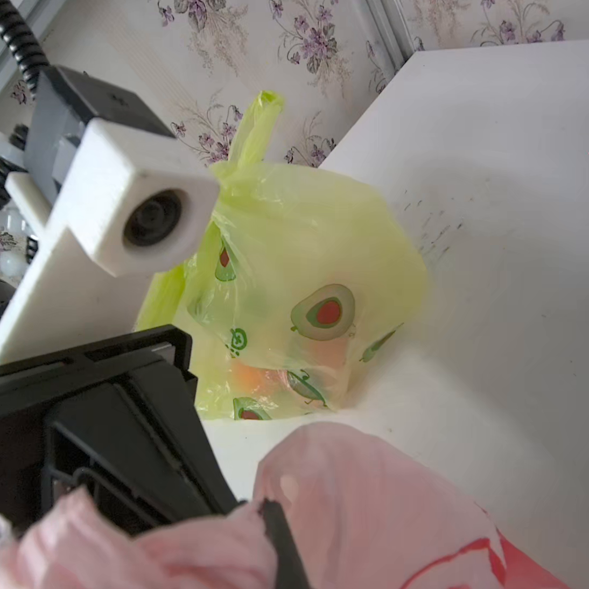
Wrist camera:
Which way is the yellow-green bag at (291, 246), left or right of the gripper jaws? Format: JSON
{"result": "right"}
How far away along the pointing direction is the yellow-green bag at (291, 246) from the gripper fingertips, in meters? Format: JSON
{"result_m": 0.200}
